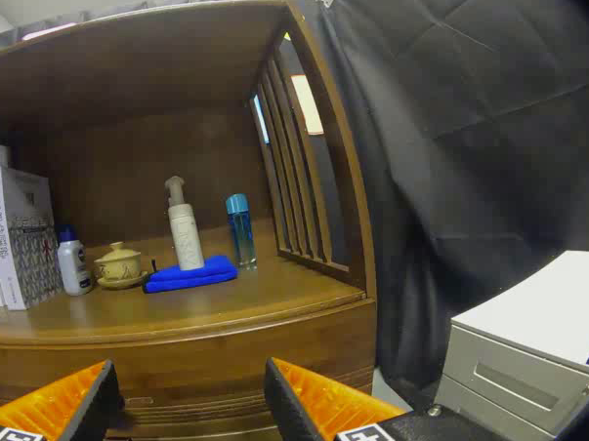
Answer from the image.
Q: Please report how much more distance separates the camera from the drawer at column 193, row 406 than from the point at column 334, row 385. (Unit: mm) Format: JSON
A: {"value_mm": 133}
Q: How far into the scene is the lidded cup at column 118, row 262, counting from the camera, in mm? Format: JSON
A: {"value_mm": 444}
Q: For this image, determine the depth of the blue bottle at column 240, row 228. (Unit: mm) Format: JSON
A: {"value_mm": 534}
